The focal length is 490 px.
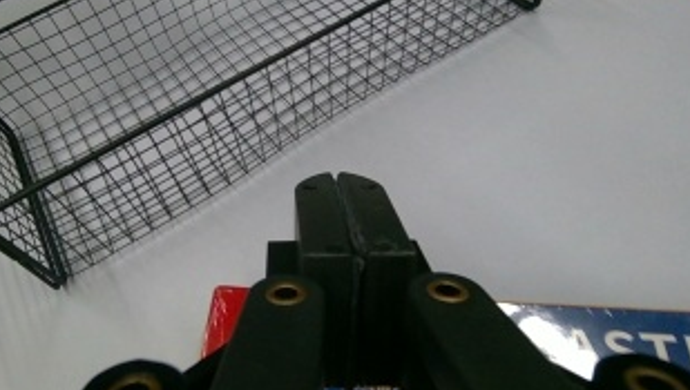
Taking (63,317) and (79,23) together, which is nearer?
(63,317)

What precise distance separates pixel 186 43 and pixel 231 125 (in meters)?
0.105

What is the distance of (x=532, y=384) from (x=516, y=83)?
0.299m

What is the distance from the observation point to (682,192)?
0.278 meters

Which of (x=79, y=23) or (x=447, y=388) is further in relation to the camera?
(x=79, y=23)

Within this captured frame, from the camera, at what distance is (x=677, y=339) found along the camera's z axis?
220 mm

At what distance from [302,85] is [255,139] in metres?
0.054

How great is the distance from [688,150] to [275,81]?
9.90 inches

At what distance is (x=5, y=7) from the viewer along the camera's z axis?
0.412 meters

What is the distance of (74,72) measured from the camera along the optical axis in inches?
14.13

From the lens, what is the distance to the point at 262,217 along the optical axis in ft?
0.922

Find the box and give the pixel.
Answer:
(646, 351)

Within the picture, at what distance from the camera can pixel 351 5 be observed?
1.241 ft

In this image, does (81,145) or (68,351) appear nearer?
(68,351)

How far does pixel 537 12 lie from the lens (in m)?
0.360

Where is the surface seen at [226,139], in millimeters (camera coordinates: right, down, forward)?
(-79, -37, 314)

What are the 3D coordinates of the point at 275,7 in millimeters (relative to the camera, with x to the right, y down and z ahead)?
(-56, -152, 384)

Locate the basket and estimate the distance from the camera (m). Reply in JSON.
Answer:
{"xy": [269, 88], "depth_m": 0.334}

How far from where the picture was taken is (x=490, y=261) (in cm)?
26.2
